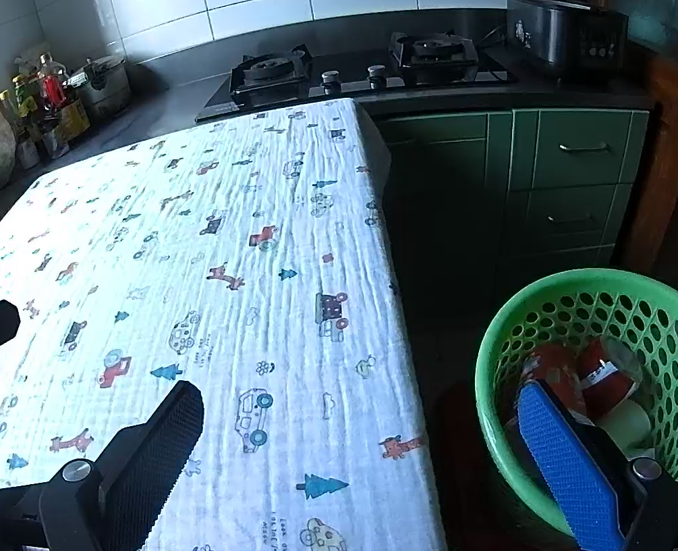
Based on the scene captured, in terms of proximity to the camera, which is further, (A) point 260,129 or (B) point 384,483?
(A) point 260,129

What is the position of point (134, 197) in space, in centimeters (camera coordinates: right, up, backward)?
(-32.6, 12.2, -59.8)

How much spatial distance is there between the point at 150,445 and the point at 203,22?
54.27 inches

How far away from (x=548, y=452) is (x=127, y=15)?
1.52 meters

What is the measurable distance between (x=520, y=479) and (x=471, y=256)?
0.88m

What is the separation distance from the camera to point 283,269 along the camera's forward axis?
411mm

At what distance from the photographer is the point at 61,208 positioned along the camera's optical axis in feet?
2.08

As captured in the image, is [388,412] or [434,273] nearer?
[388,412]

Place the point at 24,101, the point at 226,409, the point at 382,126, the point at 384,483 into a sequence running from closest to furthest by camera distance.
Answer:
the point at 384,483, the point at 226,409, the point at 382,126, the point at 24,101

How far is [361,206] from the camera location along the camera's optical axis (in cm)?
47.3

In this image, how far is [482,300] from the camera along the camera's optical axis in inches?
46.69

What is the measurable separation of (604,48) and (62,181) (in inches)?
48.99

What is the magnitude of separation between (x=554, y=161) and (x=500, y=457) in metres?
0.83

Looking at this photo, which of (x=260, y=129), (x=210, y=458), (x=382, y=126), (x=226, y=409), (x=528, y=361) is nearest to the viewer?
(x=210, y=458)

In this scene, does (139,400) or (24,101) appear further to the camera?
(24,101)

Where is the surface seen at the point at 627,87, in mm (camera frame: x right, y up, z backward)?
(718, 472, -779)

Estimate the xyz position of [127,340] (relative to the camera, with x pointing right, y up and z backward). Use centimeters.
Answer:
(-20.8, -6.4, -36.8)

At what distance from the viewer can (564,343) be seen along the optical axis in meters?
0.41

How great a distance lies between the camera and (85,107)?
3.344 ft

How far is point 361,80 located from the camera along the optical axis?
914 millimetres

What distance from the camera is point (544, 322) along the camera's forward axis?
38.1 centimetres

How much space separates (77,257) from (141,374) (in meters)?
0.27

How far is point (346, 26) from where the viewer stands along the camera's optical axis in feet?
3.66
